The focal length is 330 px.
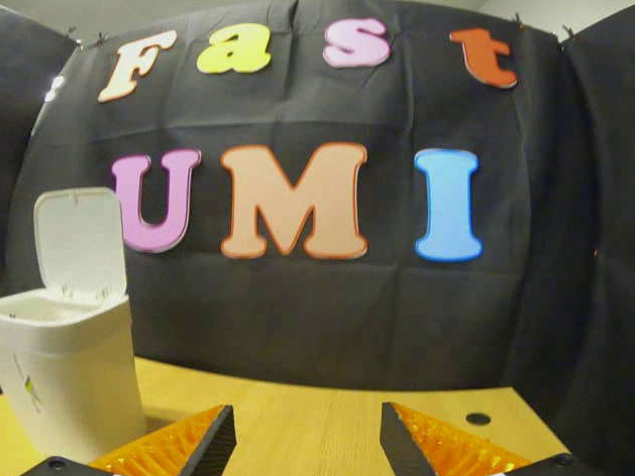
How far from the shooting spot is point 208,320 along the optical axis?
790 millimetres

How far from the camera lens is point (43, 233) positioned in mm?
434

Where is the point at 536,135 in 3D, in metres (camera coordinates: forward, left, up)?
(0.739, -0.601, 0.351)

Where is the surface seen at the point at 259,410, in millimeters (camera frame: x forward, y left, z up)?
(580, 116, -394)

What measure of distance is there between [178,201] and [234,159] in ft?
0.636

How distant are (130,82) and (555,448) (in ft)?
5.062

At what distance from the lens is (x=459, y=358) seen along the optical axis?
27.99 inches

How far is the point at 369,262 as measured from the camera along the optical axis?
2.477 ft

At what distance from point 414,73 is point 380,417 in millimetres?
969

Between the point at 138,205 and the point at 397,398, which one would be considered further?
the point at 138,205

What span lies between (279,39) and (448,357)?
3.668ft

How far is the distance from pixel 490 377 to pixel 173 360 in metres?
0.858

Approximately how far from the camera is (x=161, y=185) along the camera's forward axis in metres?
0.838

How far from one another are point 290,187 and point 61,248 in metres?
0.528

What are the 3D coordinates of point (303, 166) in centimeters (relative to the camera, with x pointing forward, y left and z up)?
(79.2, 3.2, 19.9)

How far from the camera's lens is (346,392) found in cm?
69.2

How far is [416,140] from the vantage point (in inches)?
30.27

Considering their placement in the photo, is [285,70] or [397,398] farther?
[285,70]

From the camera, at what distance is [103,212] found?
0.439m

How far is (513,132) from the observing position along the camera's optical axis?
748 mm
